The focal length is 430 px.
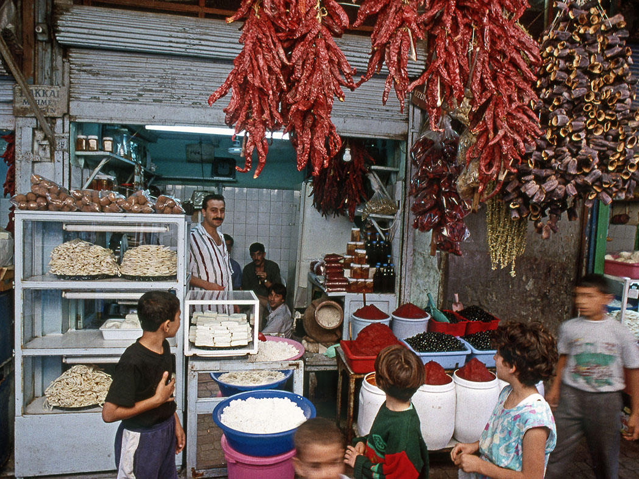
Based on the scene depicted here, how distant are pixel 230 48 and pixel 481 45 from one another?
2.78 meters

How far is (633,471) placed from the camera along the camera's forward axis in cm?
387

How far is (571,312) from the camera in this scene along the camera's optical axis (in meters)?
5.01

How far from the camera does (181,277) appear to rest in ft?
11.3

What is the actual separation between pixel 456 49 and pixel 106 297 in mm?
3081

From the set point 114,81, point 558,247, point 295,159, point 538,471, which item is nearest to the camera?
point 538,471

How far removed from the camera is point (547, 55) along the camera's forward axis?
2986 millimetres

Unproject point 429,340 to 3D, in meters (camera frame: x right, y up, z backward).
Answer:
(1.01, -0.93, -3.95)

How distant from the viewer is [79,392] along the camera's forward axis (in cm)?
341

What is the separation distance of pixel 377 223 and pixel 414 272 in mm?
920

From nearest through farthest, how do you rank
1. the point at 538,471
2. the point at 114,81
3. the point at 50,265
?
the point at 538,471
the point at 50,265
the point at 114,81

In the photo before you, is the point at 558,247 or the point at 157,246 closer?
the point at 157,246

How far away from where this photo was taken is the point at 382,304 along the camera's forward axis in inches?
200

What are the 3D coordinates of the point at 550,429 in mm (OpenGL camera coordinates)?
(1061, -873, -1994)

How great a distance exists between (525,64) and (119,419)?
2.85 metres

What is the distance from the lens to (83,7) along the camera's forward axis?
386 centimetres

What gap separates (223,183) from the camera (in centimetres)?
780

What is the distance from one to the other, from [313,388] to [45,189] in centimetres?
320

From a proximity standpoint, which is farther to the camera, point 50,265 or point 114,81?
point 114,81

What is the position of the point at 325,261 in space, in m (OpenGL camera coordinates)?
(0.07, -0.27, -5.29)

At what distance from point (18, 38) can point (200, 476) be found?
4156 millimetres

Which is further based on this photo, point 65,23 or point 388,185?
point 388,185

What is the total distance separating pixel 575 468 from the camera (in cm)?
382
